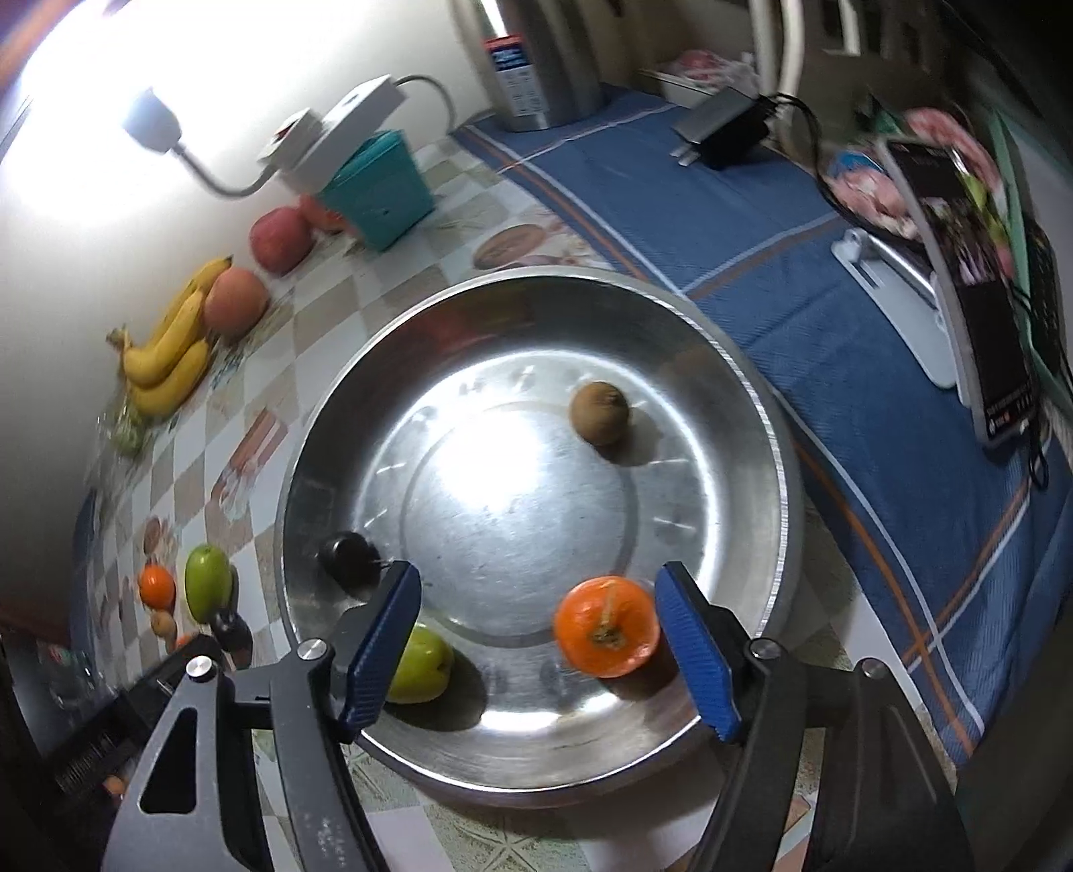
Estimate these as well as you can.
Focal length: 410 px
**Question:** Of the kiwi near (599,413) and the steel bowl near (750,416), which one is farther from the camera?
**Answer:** The kiwi.

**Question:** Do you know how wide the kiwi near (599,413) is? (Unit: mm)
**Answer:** 26 mm.

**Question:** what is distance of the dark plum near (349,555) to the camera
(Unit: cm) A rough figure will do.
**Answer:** 18 cm.

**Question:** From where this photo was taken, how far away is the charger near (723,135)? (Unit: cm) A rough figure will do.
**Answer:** 20 cm.

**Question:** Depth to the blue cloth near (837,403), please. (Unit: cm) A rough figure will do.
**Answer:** 15 cm.

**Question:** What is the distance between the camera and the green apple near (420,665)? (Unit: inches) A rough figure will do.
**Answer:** 5 in.

